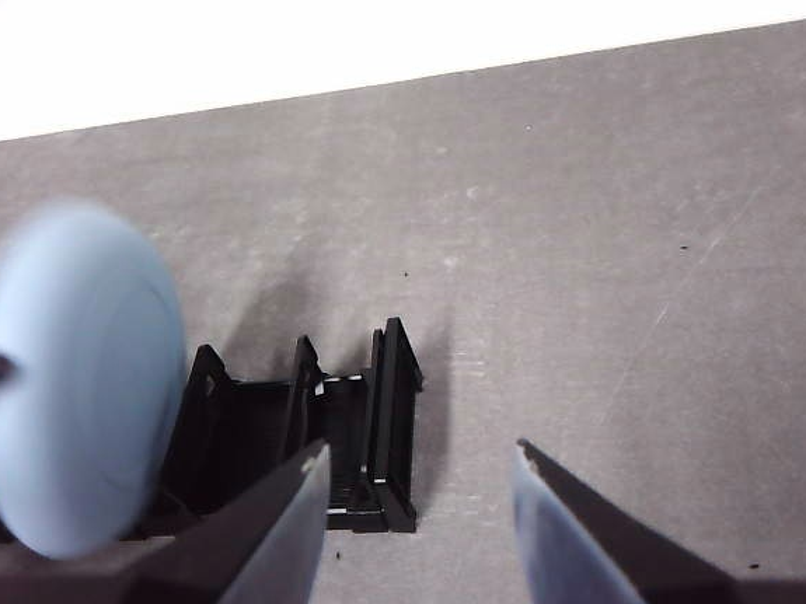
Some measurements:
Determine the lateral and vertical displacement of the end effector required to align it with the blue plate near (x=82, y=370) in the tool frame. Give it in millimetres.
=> left 163 millimeters, then down 55 millimeters
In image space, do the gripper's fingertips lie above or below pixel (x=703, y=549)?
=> above
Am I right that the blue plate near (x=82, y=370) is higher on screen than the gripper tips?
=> yes
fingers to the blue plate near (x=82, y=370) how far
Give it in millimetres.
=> 238 millimeters
